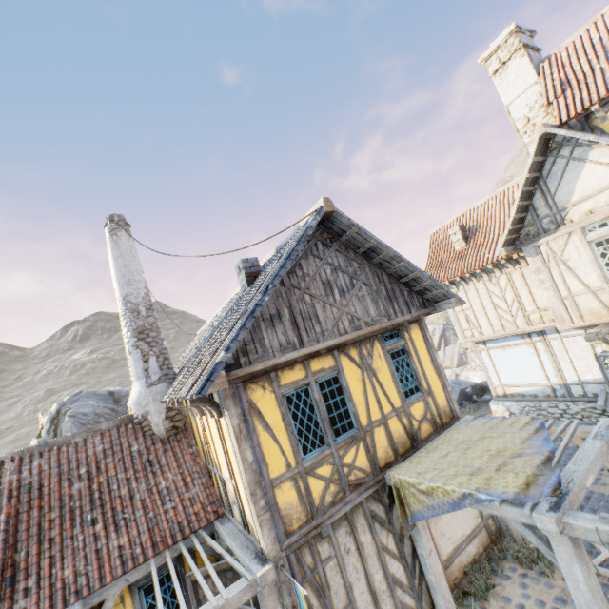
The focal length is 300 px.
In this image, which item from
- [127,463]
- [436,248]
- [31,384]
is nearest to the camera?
[127,463]

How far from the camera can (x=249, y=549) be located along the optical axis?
17.9 ft

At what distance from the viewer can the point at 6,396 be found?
6388 centimetres

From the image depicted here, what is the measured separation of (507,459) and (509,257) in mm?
9188

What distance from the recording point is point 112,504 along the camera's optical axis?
7.08 metres

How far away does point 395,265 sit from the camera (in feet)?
25.0

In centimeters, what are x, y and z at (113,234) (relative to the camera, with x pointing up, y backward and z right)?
(227, -988, -619)

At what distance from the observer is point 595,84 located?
8547 millimetres

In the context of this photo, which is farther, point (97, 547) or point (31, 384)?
point (31, 384)

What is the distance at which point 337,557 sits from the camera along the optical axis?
5492 millimetres

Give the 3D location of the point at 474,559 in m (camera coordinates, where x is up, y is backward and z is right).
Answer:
(-5.90, -7.04, 3.92)

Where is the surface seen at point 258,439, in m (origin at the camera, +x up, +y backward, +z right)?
(-2.39, -5.41, -0.82)

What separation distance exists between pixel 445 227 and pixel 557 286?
23.5 feet

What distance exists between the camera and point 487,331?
43.9 feet

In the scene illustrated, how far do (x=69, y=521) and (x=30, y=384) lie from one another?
85.2 metres

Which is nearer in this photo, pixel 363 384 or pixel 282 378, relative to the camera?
pixel 282 378

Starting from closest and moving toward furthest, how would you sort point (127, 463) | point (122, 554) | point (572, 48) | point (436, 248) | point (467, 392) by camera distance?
point (122, 554) < point (127, 463) < point (572, 48) < point (436, 248) < point (467, 392)

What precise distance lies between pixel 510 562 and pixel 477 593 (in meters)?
1.20

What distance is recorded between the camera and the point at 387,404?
23.1ft

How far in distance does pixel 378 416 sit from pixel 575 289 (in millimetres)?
7847

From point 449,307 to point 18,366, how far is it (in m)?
106

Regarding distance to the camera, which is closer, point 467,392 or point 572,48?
point 572,48

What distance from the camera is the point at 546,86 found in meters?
10.1
